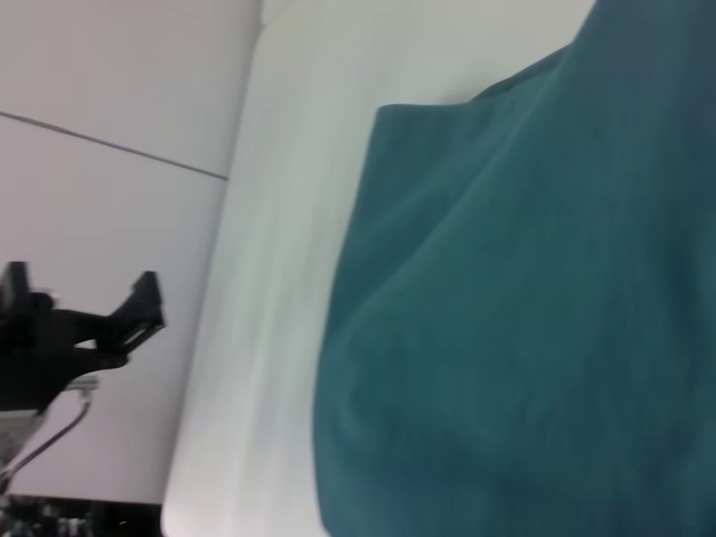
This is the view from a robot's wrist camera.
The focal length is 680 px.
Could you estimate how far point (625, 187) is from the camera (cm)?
23.6 cm.
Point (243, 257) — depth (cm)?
71.5 cm.
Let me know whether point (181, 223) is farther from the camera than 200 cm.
No.
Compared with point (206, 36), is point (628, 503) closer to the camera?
Yes.
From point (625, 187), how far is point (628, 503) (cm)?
10.4 cm.
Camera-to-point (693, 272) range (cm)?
21.6 cm.
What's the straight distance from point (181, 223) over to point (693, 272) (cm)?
70.0 cm.
